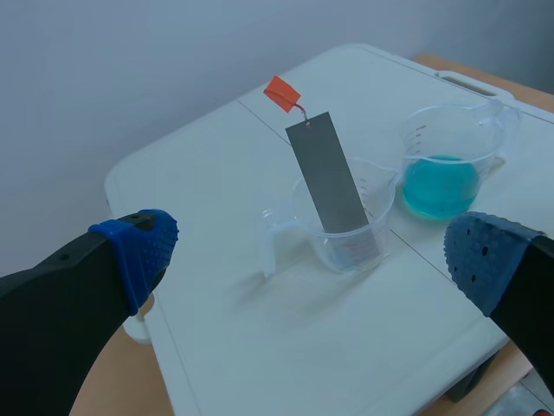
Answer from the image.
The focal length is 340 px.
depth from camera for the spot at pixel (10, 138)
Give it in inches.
Roughly 24.1 inches.

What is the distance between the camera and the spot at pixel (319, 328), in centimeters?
Roughly 33.0 centimeters.

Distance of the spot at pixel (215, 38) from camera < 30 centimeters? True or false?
False.

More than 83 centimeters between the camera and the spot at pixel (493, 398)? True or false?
False.

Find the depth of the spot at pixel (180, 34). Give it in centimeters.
Roughly 66.3 centimeters.

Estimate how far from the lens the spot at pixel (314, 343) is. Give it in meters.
Roughly 0.322 meters.

